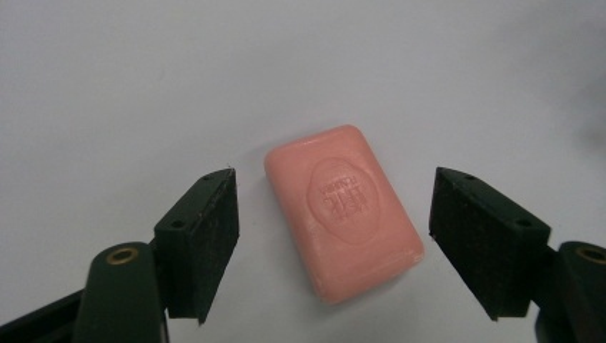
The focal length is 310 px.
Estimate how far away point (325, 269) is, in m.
0.134
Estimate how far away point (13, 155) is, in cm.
17.1
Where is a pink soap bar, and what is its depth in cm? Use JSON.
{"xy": [356, 237], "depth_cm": 13.9}
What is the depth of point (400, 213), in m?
0.146
